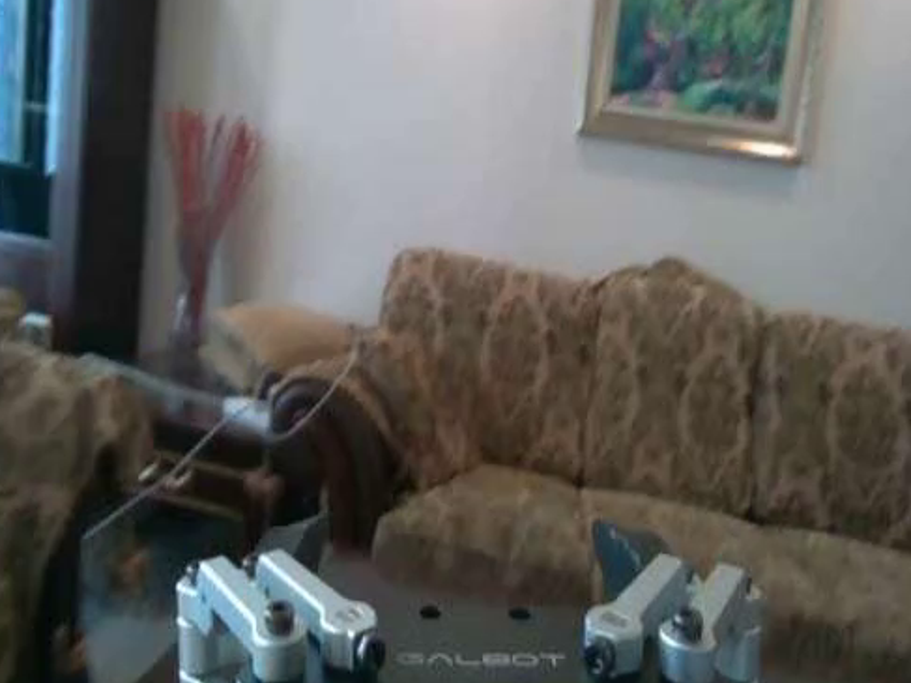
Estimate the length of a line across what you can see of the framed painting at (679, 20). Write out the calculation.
True size ≈ 77.4 cm
Opposite edges: (598, 10), (818, 38)
Size in pixels = √((818 - 598)² + (38 - 10)²) = 222 px
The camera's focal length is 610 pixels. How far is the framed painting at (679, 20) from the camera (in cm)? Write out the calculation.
Distance from the camera = focal length × true size / size in pixels = 610 × 77.4 / 222 = 212.7 cm
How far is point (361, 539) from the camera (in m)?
1.575
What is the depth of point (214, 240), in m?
2.459
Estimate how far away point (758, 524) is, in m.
1.874
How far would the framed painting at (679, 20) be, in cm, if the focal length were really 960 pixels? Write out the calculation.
Distance from the camera = focal length × true size / size in pixels = 960 × 77.4 / 222 = 334.7 cm
